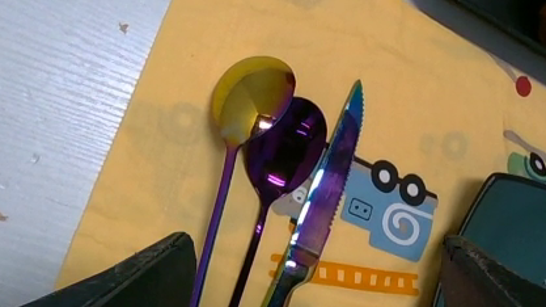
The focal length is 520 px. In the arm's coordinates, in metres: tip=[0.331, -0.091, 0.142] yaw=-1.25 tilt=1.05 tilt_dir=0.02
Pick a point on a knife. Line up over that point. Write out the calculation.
Knife: pixel (292, 276)
Where the gripper would land: (212, 242)
Error right in the picture ~ 0.043 m
Error up in the picture ~ -0.019 m
Picture right, in the arm's axes = (cos(yaw), sin(yaw)) = (cos(-1.25), sin(-1.25)) = (0.315, -0.949)
Picture up, in the arm's axes = (-sin(yaw), cos(yaw)) = (0.949, 0.315)
Move = error right * picture right + error up * picture up = 0.043 * (0.315, -0.949) + (-0.019) * (0.949, 0.315) = (-0.004, -0.047) m
Goal = tip + move = (0.331, -0.091) + (-0.004, -0.047) = (0.327, -0.138) m
Distance to move = sqrt((-0.004)**2 + (-0.047)**2) = 0.047 m
Lined up before the move (within 0.02 m)? 0.047 >= 0.02, so no
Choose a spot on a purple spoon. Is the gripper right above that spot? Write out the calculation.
Purple spoon: pixel (269, 184)
Where the gripper would land: (212, 242)
Error right in the picture ~ 0.025 m
Error up in the picture ~ 0.030 m
Picture right, in the arm's axes = (cos(yaw), sin(yaw)) = (cos(-1.25), sin(-1.25)) = (0.315, -0.949)
Picture up, in the arm's axes = (-sin(yaw), cos(yaw)) = (0.949, 0.315)
Move = error right * picture right + error up * picture up = 0.025 * (0.315, -0.949) + 0.030 * (0.949, 0.315) = (0.036, -0.014) m
Goal = tip + move = (0.331, -0.091) + (0.036, -0.014) = (0.367, -0.105) m
Distance to move = sqrt(0.036**2 + (-0.014)**2) = 0.039 m
Lined up (within 0.02 m)? 0.039 >= 0.02, so no
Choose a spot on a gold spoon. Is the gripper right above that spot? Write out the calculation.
Gold spoon: pixel (246, 95)
Where the gripper would land: (212, 242)
Error right in the picture ~ 0.011 m
Error up in the picture ~ 0.073 m
Picture right, in the arm's axes = (cos(yaw), sin(yaw)) = (cos(-1.25), sin(-1.25)) = (0.315, -0.949)
Picture up, in the arm's axes = (-sin(yaw), cos(yaw)) = (0.949, 0.315)
Move = error right * picture right + error up * picture up = 0.011 * (0.315, -0.949) + 0.073 * (0.949, 0.315) = (0.073, 0.013) m
Goal = tip + move = (0.331, -0.091) + (0.073, 0.013) = (0.404, -0.078) m
Distance to move = sqrt(0.073**2 + 0.013**2) = 0.074 m
Lined up (within 0.02 m)? 0.074 >= 0.02, so no
